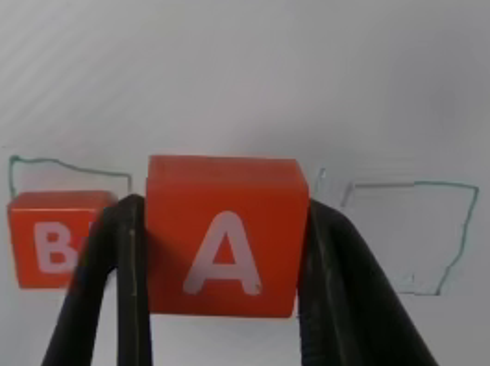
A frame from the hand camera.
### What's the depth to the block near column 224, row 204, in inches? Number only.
4.3

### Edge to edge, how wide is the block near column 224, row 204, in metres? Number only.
0.029

